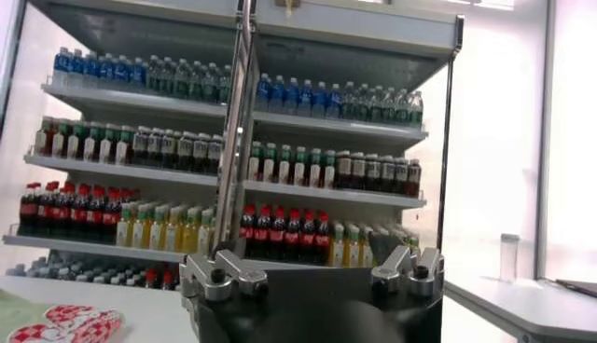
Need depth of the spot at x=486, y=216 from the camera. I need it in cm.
206.1 centimetres
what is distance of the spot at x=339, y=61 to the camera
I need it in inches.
63.5 inches
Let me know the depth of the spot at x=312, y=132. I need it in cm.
166.2 centimetres
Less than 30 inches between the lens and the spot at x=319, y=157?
no
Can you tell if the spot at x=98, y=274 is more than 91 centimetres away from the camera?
yes
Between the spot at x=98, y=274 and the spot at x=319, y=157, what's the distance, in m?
1.184 metres
